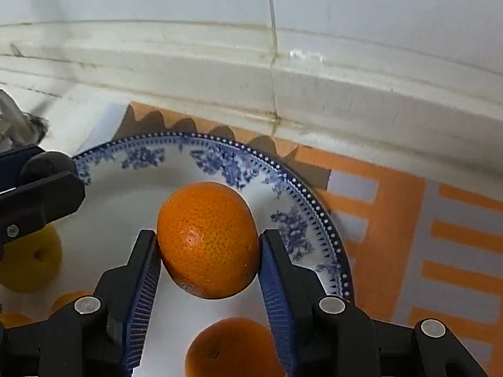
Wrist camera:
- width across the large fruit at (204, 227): 31 mm
